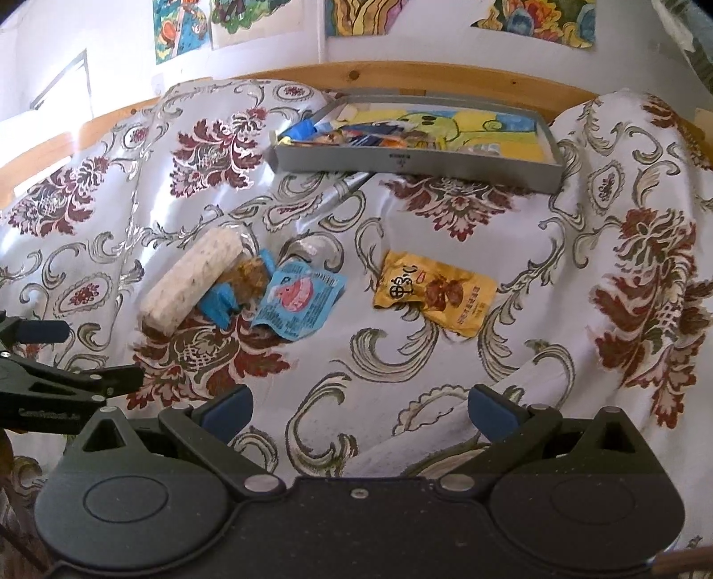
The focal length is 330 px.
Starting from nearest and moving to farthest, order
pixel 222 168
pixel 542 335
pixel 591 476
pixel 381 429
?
pixel 591 476 → pixel 381 429 → pixel 542 335 → pixel 222 168

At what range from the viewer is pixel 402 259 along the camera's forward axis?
11.88 inches

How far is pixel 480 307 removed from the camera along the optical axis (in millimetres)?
262

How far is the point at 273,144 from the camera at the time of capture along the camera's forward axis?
1.410ft

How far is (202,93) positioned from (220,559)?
637 millimetres

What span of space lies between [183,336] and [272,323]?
3.41 inches

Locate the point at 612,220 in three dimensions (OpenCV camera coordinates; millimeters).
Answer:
(234, -80, 237)

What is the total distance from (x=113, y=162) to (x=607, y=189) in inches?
26.89

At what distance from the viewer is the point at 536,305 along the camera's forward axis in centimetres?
24.5

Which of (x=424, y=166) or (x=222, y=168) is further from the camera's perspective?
(x=222, y=168)

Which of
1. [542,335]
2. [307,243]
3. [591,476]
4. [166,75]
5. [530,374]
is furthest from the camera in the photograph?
[166,75]

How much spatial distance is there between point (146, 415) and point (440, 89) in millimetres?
610

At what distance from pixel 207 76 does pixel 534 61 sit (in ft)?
2.502

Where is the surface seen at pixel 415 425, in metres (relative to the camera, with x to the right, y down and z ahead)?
(0.033, 0.071, 0.188)

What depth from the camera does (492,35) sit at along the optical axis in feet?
1.396

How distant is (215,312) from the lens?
286mm

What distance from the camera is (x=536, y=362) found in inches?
6.78

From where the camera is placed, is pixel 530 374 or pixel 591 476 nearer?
pixel 591 476

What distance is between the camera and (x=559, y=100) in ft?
1.335

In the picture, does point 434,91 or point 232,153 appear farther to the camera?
point 434,91

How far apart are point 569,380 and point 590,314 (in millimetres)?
55

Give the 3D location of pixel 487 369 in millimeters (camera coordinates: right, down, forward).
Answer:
(87, 43, 213)

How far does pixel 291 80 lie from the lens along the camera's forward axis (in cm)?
54.3
